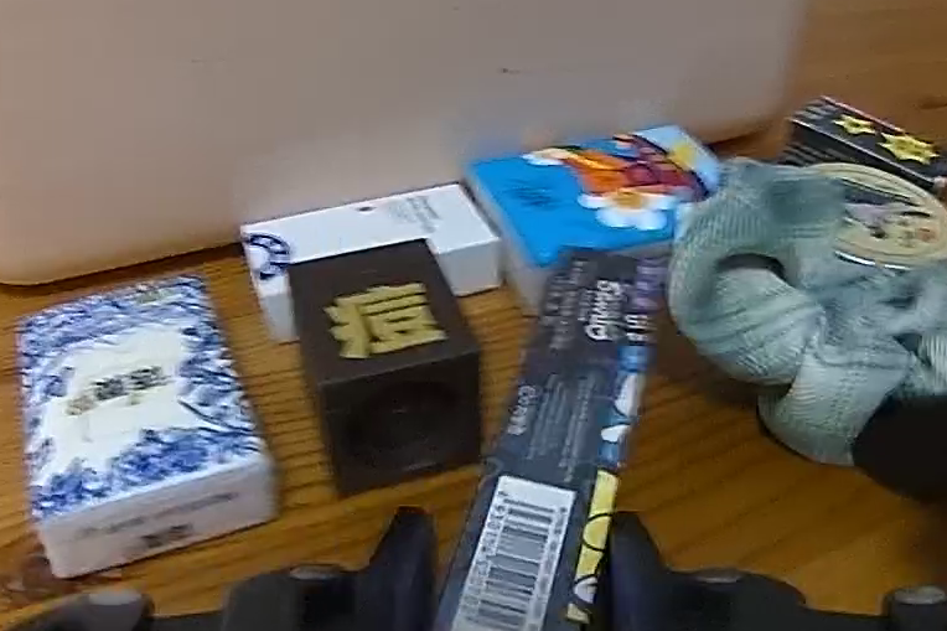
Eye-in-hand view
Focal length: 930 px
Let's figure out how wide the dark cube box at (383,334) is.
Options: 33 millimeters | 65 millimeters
33 millimeters
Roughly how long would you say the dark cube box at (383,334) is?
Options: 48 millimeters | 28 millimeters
48 millimeters
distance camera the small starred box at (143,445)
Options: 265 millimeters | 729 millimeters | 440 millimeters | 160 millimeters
160 millimeters
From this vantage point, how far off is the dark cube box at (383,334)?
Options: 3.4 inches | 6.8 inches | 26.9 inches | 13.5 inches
6.8 inches
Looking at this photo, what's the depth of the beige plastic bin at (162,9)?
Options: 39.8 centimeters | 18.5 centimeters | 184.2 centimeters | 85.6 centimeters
18.5 centimeters
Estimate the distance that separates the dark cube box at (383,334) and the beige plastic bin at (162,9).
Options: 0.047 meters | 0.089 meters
0.089 meters
